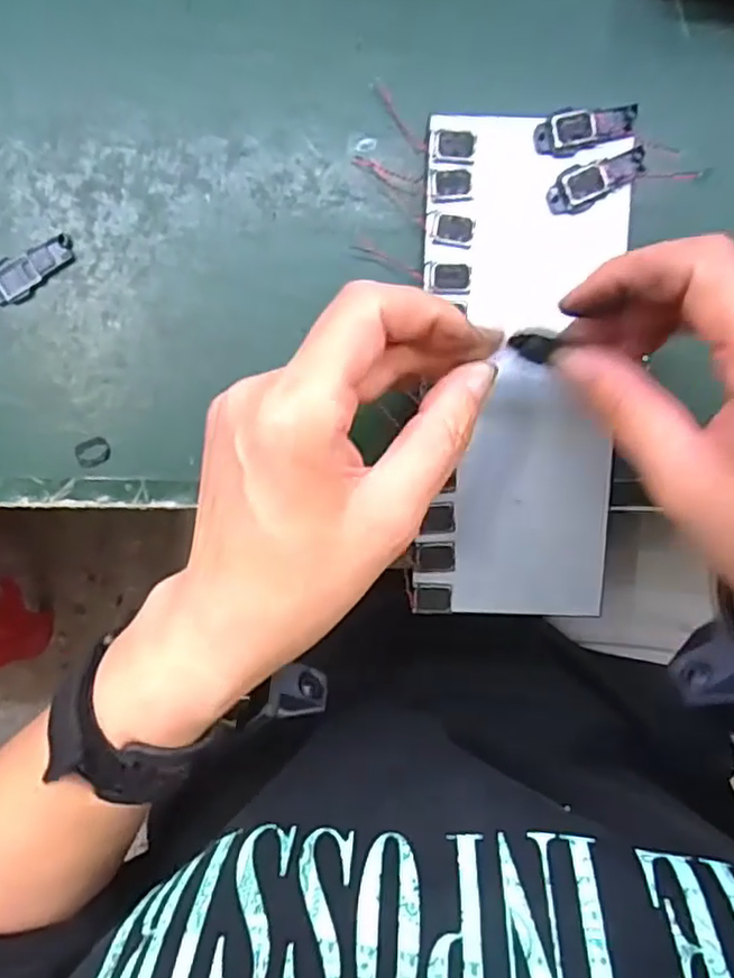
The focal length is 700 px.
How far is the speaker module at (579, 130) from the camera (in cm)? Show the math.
Endpoints: (533, 135), (633, 127)
Real span ≈ 3.9 cm
Span in the image = sqrt((633 - 533)^2 + (135 - 127)^2) = 100 px
Distance = focal length * real span / span in the image = 700 * 3.9 / 100 = 27.3 cm
